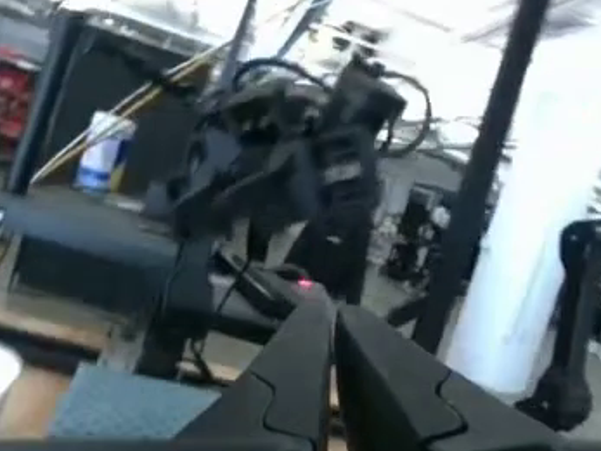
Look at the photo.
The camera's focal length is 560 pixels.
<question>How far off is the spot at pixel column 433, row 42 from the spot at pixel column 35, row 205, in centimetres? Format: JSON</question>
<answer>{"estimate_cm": 349.8}</answer>
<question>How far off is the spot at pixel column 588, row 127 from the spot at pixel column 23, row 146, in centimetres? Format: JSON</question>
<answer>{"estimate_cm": 346.0}</answer>
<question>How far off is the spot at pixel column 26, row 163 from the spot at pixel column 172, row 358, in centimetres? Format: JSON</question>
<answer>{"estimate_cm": 53.4}</answer>
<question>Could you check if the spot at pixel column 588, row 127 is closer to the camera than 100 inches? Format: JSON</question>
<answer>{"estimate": false}</answer>
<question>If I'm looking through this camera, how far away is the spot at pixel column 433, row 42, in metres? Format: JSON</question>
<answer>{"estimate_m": 3.952}</answer>
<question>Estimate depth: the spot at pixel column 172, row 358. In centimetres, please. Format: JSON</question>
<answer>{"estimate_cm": 76.5}</answer>
